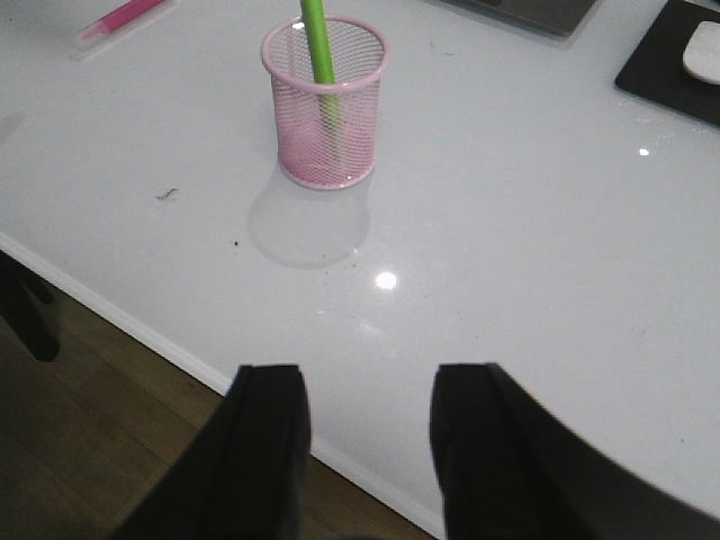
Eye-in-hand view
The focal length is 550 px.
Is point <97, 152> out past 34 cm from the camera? Yep
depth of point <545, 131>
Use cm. 50.3
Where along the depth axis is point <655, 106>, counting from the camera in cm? 53.1
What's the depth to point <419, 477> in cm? 31.6
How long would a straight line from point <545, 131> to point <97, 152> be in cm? 38.8
